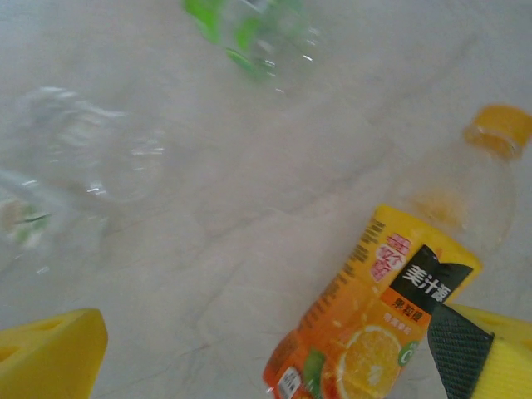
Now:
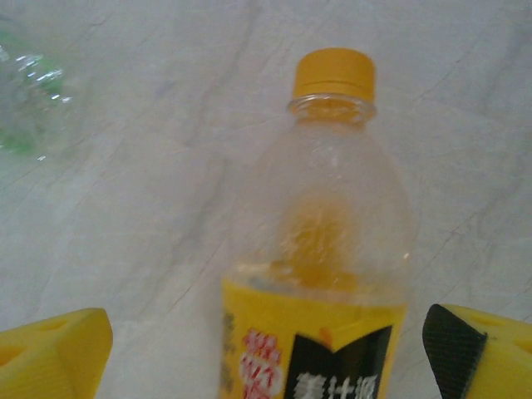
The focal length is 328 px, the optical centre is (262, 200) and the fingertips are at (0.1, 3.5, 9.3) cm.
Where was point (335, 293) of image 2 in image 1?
[454, 234]
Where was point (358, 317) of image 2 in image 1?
[461, 252]
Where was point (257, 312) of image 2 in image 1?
[403, 227]
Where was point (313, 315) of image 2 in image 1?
[438, 239]
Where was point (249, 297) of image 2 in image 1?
[401, 218]
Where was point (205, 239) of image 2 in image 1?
[355, 186]
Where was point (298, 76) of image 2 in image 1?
[479, 114]
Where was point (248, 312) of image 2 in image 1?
[396, 225]
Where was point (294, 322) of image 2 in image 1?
[425, 238]
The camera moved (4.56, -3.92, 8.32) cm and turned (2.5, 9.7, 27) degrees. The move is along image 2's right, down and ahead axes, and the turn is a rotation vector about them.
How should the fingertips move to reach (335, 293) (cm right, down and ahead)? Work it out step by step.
Same point in image 1: (454, 234)
Lens distortion: small
With the camera's turn undone = (454, 234) rotated by (-2.5, -9.7, -27) degrees = (385, 173)
Shift in y = 173 - 293 = -120 px
Pixels from centre = 173 - 200 = -27 px
Depth = (focal length * move down - pixels from centre * move ahead) / shift = (328 * (-3.92) - (-27) * 8.32) / (-120) = (-1285.76 - (-224.64)) / (-120) = -1061.12 / (-120) = 8.8 cm
Right of the camera = (x - centre x) * depth / focal length = (335 - 262) * 8.8 / 328 = 2.0 cm
Down from the camera = (y - centre y) * depth / focal length = (293 - 200) * 8.8 / 328 = 2.5 cm
From the fingertips = (right, down, depth) - fingertips = (2.0, 2.5, 8.8) - (0.1, 3.5, 9.3) = (1.9, -1.0, -0.5) cm
Between the fingers? maybe
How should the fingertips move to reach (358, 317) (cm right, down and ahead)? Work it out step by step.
Same point in image 1: (461, 252)
Lens distortion: small
With the camera's turn undone = (461, 252) rotated by (-2.5, -9.7, -27) degrees = (398, 185)
Shift in y = 185 - 317 = -132 px
Pixels from centre = 185 - 200 = -15 px
Depth = (focal length * move down - pixels from centre * move ahead) / shift = (328 * (-3.92) - (-15) * 8.32) / (-132) = (-1285.76 - (-124.8)) / (-132) = -1160.96 / (-132) = 8.8 cm
Right of the camera = (x - centre x) * depth / focal length = (358 - 262) * 8.8 / 328 = 2.6 cm
Down from the camera = (y - centre y) * depth / focal length = (317 - 200) * 8.8 / 328 = 3.1 cm
From the fingertips = (right, down, depth) - fingertips = (2.6, 3.1, 8.8) - (0.1, 3.5, 9.3) = (2.5, -0.4, -0.5) cm
Between the fingers? maybe
